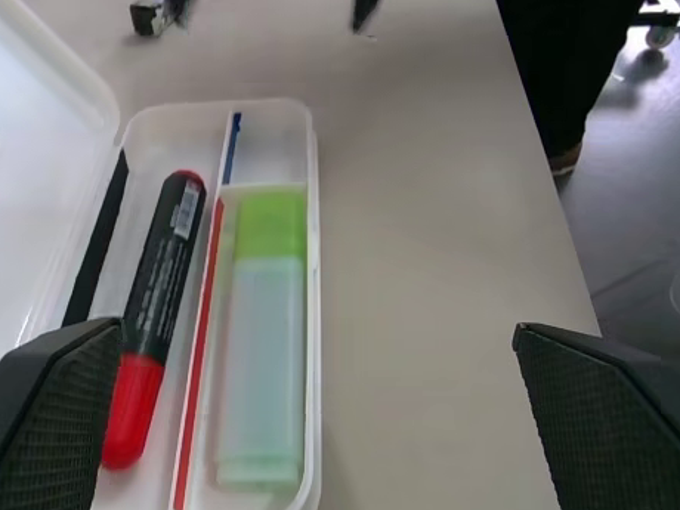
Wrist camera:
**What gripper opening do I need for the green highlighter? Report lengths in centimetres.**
2.6 cm

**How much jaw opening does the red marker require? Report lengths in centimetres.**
1.6 cm

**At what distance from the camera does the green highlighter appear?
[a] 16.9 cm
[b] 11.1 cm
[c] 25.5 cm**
a

